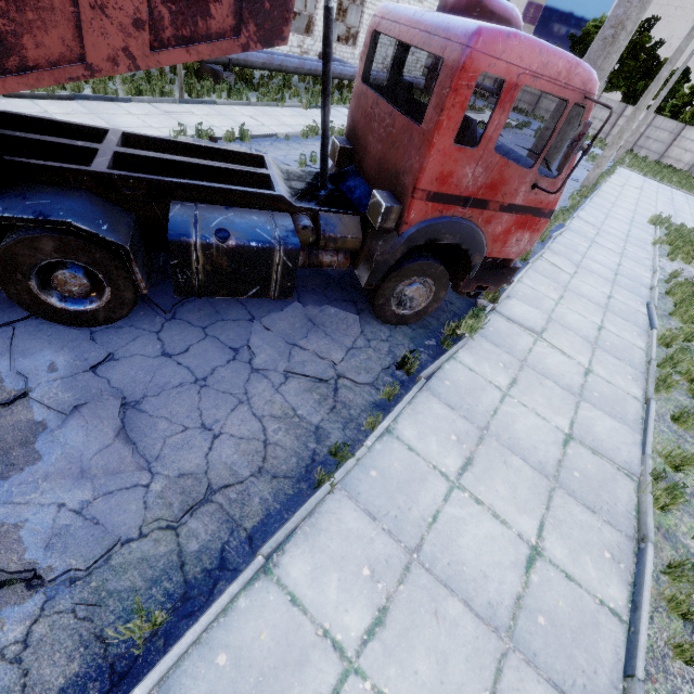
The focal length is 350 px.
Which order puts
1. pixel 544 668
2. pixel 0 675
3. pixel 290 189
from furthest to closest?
pixel 290 189 → pixel 544 668 → pixel 0 675

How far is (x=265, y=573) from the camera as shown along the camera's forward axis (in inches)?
117

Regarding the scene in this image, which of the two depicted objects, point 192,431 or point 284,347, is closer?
point 192,431

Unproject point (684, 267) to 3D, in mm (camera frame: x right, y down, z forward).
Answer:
(11438, -2699, 11750)

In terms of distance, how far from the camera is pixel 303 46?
21.0m

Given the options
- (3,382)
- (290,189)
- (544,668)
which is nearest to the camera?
(544,668)

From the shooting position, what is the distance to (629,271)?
10.7 metres

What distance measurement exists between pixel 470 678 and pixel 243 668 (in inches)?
71.1

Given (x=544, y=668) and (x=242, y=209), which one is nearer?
(x=544, y=668)

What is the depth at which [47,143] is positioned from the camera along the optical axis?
153 inches

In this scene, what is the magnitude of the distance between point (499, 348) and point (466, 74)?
4166mm

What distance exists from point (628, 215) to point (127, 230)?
20.6 meters

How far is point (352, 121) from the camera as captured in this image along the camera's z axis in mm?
5590

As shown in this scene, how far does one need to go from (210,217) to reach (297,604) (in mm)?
3929

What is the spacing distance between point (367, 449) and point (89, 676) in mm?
2719

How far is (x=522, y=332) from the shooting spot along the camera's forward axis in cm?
672

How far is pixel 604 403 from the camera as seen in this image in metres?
5.77

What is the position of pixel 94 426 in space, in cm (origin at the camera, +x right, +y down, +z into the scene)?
(-243, 77, 335)

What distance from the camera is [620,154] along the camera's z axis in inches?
1151

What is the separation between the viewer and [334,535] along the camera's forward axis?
332 cm

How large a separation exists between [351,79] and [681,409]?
2202 centimetres

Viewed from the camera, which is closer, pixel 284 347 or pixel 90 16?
pixel 90 16

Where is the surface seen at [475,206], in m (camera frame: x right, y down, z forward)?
(1.63, -1.78, 4.41)
